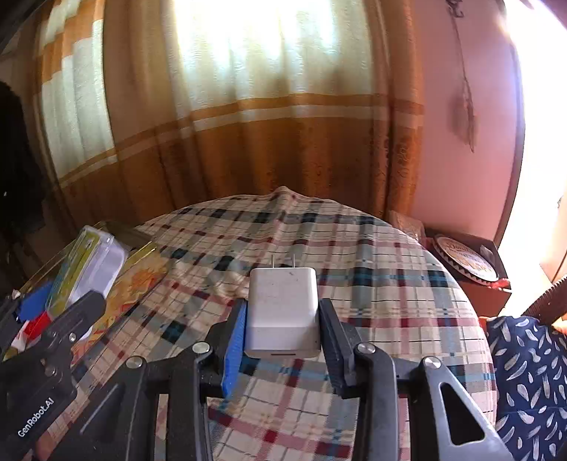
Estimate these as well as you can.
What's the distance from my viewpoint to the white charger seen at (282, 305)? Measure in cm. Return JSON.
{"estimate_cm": 10.8}
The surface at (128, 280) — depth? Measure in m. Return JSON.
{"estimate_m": 0.210}
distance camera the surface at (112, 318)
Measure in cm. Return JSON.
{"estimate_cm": 18.8}
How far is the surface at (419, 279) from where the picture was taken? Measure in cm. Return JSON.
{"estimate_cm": 19.6}
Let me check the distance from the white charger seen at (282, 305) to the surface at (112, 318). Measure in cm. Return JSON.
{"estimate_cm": 21.5}
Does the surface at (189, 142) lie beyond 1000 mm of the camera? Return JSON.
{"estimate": false}
